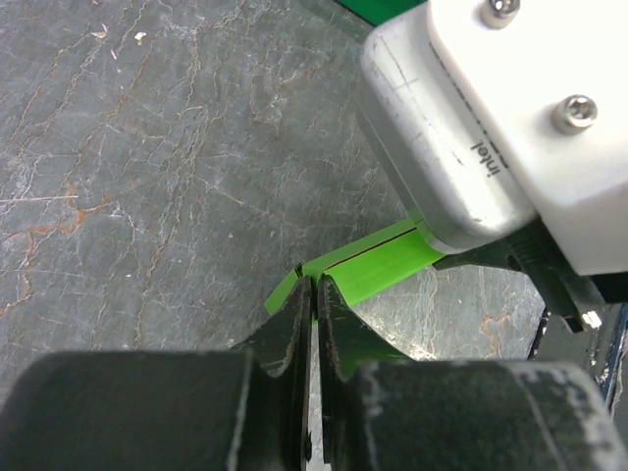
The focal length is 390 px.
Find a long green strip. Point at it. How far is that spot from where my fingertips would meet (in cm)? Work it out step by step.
Where the fingertips would meet: at (313, 286), depth ≈ 14.9 cm
Long green strip: at (365, 267), depth ≈ 16.6 cm
Forward = object depth − fingertip depth = 16.6 − 14.9 = 1.7 cm
Right of the fingertips ≈ 2.2 cm
Down from the fingertips ≈ -0.6 cm
Straight-line distance = √(forward² + right² + down²) = √(1.7² + 2.2² + (-0.6)²) = 2.8 cm
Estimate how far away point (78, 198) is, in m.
0.23
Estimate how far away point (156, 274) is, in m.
0.23
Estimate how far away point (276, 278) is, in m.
0.24
